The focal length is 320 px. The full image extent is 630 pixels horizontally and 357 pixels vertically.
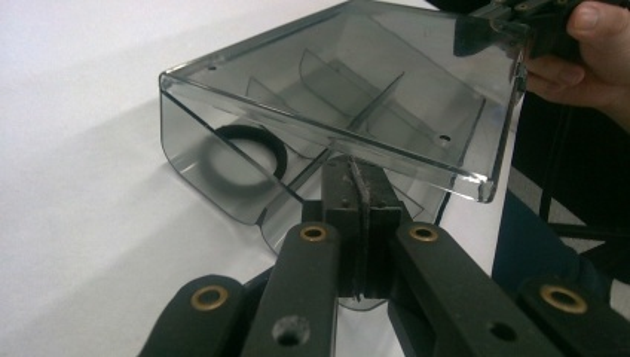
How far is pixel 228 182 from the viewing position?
142 millimetres

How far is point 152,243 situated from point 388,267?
0.100 meters

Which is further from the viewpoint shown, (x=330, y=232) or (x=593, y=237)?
(x=593, y=237)

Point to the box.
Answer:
(335,125)

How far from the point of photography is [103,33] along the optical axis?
196 mm

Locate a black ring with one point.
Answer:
(245, 156)

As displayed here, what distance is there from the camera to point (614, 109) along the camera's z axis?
11.42 inches

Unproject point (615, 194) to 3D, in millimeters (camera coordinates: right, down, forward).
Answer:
(1042, 56, 1100)

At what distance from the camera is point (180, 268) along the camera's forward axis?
0.130m

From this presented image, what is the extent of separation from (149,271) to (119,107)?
0.302 feet

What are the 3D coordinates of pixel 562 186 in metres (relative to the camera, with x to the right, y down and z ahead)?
(0.903, 0.032, 1.156)

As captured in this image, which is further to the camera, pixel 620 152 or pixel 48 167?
pixel 620 152

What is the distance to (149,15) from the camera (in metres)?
0.223

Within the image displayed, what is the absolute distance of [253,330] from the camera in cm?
4.9

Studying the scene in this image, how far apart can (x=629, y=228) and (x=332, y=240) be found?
5.024ft

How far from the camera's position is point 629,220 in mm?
1146

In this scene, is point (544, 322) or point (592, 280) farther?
point (592, 280)

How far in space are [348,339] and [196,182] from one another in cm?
9.9

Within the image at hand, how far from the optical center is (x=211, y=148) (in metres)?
0.131
